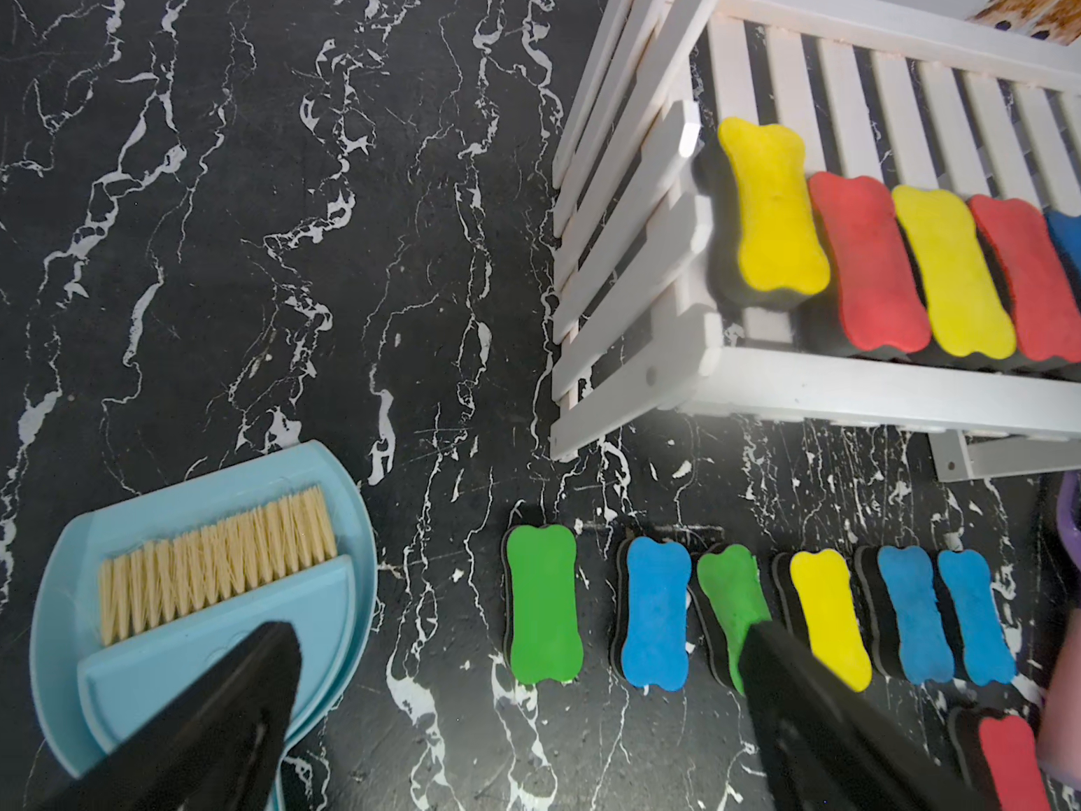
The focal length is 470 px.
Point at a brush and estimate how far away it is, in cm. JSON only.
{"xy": [161, 581], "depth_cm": 22.8}
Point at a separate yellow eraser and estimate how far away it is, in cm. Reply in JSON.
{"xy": [968, 319], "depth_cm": 17.4}
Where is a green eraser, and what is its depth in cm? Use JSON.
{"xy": [544, 646], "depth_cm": 24.3}
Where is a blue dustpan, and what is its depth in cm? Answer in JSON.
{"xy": [106, 532], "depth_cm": 23.3}
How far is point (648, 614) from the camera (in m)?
0.258
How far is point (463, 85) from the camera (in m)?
0.356
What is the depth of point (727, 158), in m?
0.181
